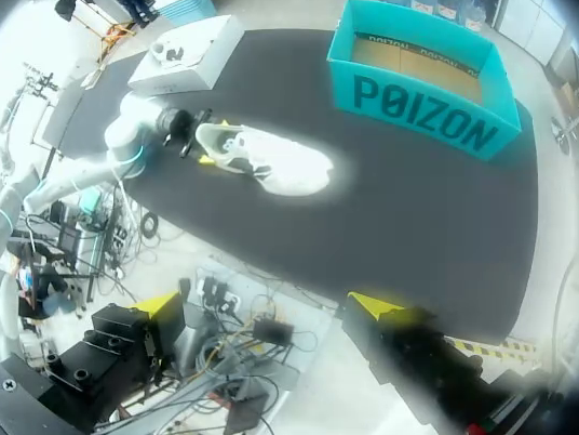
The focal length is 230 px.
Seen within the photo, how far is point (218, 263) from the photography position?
122.8 centimetres

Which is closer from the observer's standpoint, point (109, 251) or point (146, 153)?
point (146, 153)

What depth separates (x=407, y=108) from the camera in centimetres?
37.1

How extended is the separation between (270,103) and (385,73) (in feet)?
1.001

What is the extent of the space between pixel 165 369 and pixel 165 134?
115.1 cm

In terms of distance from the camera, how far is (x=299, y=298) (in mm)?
1096

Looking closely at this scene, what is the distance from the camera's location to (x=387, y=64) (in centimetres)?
46.0

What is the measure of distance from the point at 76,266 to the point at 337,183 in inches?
83.73

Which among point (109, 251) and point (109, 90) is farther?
point (109, 251)

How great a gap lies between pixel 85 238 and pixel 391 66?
87.56 inches

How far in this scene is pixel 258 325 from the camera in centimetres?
107.8

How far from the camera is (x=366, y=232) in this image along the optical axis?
42.8 cm

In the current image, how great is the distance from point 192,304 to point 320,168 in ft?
3.781

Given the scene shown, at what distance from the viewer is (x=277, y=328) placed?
106.0cm

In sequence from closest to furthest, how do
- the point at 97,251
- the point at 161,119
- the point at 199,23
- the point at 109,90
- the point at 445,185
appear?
the point at 445,185 → the point at 161,119 → the point at 199,23 → the point at 109,90 → the point at 97,251

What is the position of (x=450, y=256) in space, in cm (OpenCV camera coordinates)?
(33.4, 8.1, 37.7)

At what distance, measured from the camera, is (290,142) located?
431 millimetres

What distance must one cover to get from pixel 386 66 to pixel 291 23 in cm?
178.4

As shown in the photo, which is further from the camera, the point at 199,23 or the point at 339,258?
the point at 199,23

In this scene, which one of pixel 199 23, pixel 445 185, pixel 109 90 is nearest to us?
pixel 445 185

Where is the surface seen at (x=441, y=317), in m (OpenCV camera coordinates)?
(0.320, 0.205, 0.362)

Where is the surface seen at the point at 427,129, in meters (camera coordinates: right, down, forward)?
(0.301, -0.185, 0.400)

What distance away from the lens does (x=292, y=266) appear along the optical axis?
454 mm
